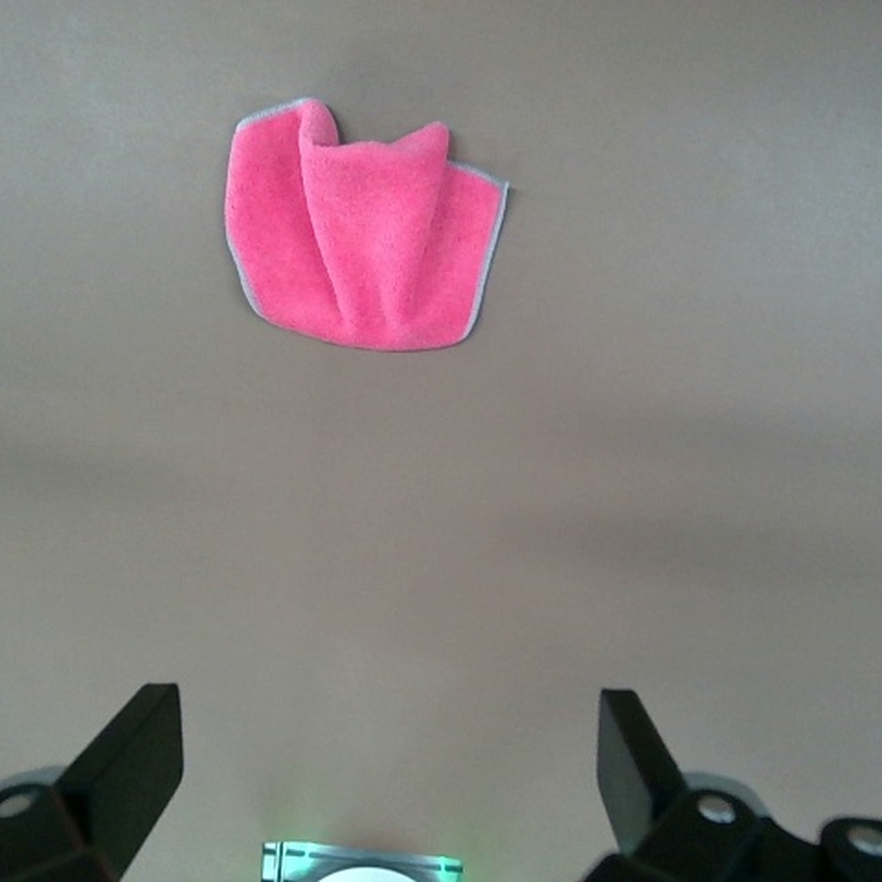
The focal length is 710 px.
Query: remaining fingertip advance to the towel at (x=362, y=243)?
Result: The forward offset of the towel at (x=362, y=243) from the gripper's fingertips along the approach axis is 35.8 centimetres.
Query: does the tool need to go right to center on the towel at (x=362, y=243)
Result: nope
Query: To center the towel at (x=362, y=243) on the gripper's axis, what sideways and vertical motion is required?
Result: To line the gripper up with the towel at (x=362, y=243) in its own frame, it should move 4.3 centimetres left and 16.1 centimetres up.
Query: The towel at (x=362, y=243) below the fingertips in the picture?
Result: Nope.
